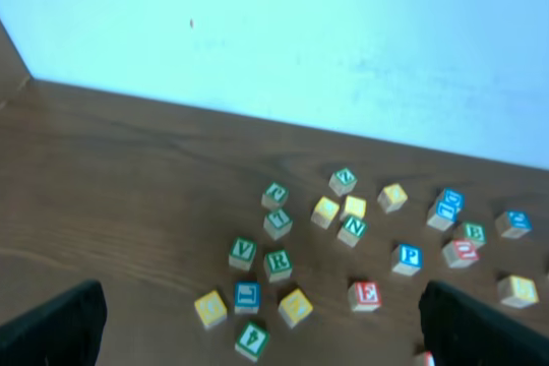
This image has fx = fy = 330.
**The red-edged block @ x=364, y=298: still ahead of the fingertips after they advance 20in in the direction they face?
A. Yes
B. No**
B

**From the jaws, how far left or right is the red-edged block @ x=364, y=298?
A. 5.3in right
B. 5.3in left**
A

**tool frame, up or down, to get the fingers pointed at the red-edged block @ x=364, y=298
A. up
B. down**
B

